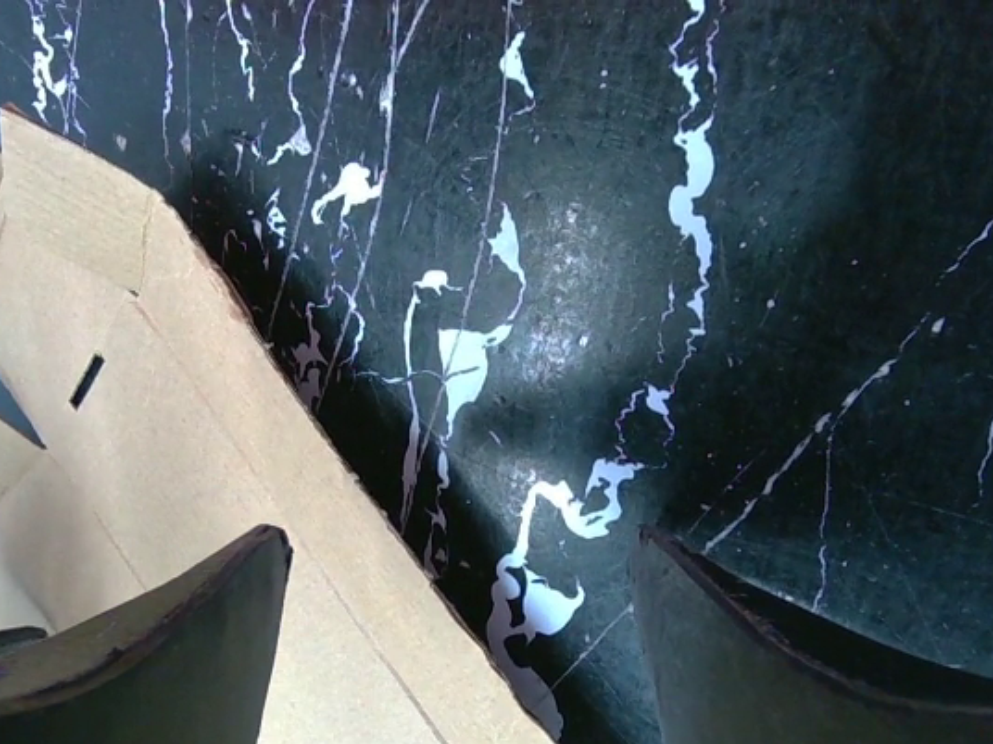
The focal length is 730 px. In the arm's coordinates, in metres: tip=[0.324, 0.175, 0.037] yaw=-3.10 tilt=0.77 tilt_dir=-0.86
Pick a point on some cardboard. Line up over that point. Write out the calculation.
Cardboard: pixel (50, 248)
Spot straight below the gripper: (519, 505)
Error right in the image ≈ -0.139 m
Error up in the image ≈ 0.059 m
Image right, in the arm's axes = (cos(yaw), sin(yaw)) = (cos(-3.10), sin(-3.10)) = (-0.999, -0.042)
Image up, in the arm's axes = (-sin(yaw), cos(yaw)) = (0.042, -0.999)
Move = error right × image right + error up × image up = -0.139 × (-0.999, -0.042) + 0.059 × (0.042, -0.999) = (0.141, -0.053) m
Goal = tip + move = (0.324, 0.175) + (0.141, -0.053) = (0.465, 0.122) m
Length of the move = √(0.141² + (-0.053)²) = 0.151 m
Already lined up (within 0.02 m)? 0.151 ≥ 0.02, so no
